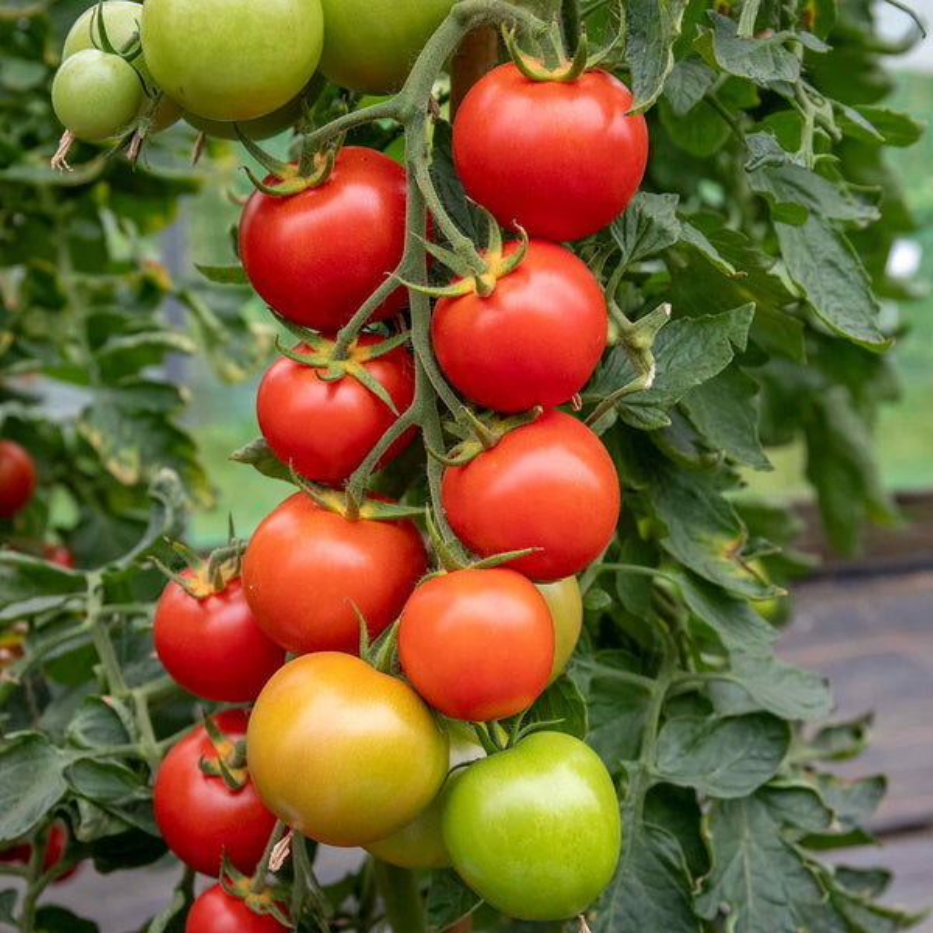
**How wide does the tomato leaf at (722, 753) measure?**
0.035m

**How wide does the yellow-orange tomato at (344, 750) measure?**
0.066m

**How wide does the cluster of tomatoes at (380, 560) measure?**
0.148m

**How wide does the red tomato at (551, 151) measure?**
0.066m

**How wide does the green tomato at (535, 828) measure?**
0.064m

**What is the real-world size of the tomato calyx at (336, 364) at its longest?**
0.046m

